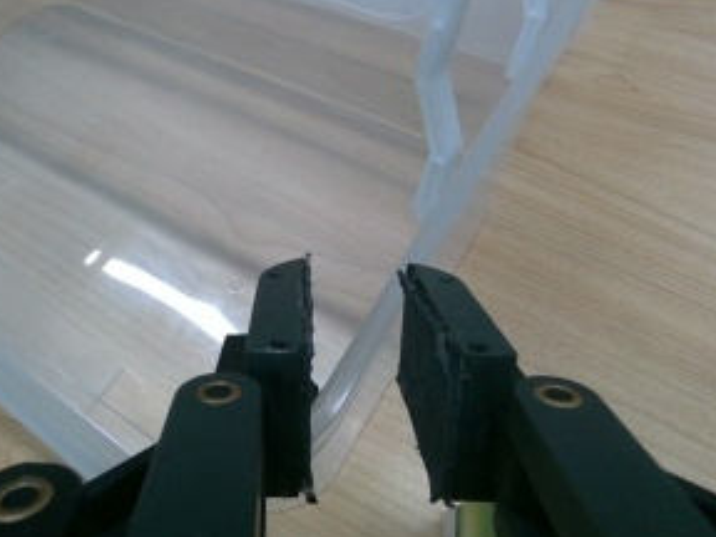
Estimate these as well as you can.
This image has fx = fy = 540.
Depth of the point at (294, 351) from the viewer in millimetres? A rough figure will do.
I'd say 75 mm.
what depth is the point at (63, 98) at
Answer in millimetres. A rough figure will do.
282 mm.
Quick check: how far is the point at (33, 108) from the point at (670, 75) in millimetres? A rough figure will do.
Close to 329 mm.
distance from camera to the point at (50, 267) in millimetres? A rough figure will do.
Its depth is about 231 mm.
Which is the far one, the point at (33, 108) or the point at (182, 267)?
The point at (33, 108) is further away.
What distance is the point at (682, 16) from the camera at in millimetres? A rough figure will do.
Approximately 299 mm.
